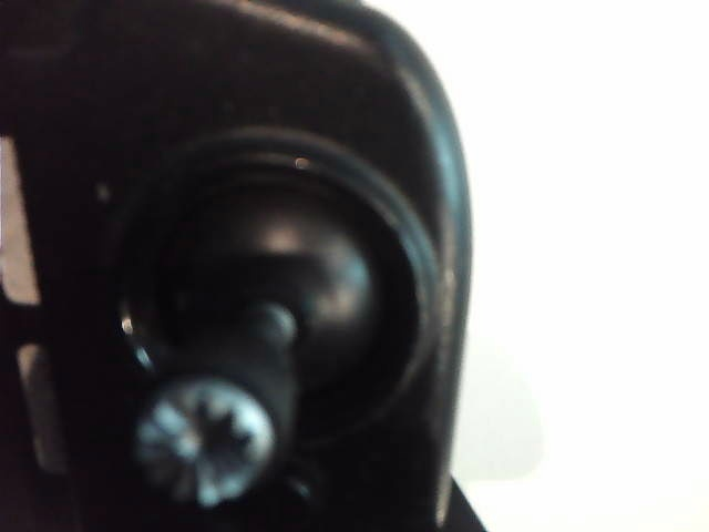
Estimate the camera's range to the point at (6,400). (in cm)
6.4cm
Estimate the camera's range to the point at (600,277). (in cm)
8.7cm
Estimate the camera's range to the point at (640,192). (in cm)
8.0cm
Estimate the camera's range to the point at (579,357). (in cm)
9.3cm
Estimate the camera's range to the point at (21,374). (in cm)
6.3cm
Estimate the camera's range to the point at (469,444). (in cm)
10.2cm
From the point at (579,357), how far is the point at (469,444) in cm?
2.8cm
